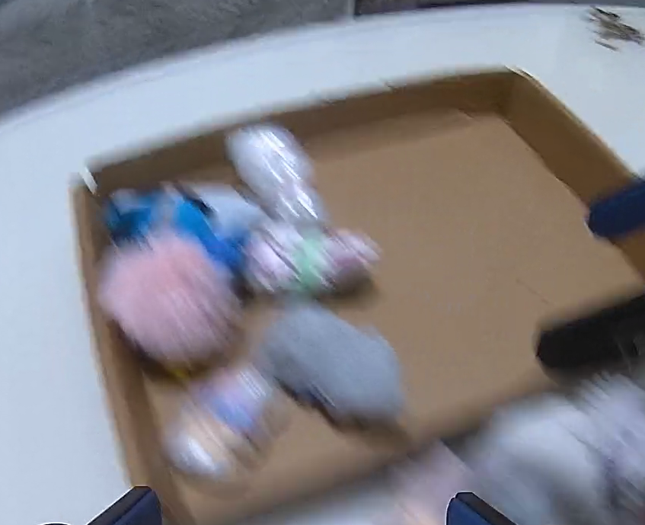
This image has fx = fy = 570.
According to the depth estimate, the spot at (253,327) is twenty-nine centimetres from the camera.
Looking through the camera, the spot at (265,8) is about one hundred eight centimetres away.
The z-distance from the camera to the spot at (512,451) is twenty centimetres.
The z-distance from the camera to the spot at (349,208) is thirty-four centimetres.
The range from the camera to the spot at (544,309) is twenty-nine centimetres.
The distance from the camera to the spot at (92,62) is ninety-nine centimetres.
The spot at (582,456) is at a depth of twenty centimetres.
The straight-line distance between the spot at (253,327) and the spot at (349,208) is ten centimetres.
